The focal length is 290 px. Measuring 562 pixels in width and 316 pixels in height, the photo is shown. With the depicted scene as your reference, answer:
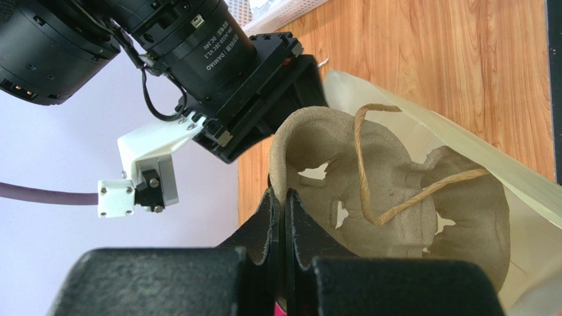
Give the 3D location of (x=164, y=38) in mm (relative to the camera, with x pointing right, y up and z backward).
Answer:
(-70, 71, -164)

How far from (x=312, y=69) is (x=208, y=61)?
7.9cm

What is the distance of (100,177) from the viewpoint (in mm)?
626

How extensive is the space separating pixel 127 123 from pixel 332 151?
0.644 metres

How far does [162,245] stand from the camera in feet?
2.330

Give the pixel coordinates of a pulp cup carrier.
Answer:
[402, 198]

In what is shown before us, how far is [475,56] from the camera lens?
408 mm

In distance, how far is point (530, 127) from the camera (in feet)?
1.178

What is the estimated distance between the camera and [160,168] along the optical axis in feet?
0.625

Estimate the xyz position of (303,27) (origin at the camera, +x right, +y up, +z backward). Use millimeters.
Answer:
(44, 316, -672)

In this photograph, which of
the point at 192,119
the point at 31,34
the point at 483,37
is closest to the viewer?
the point at 31,34

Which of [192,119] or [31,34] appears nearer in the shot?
[31,34]

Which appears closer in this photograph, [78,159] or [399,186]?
[399,186]

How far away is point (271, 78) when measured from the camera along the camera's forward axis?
19.5 cm

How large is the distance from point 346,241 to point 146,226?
0.649 m

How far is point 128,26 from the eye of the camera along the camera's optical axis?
16.3 centimetres

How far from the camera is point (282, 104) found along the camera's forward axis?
0.219 meters

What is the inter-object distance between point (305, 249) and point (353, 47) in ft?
1.856
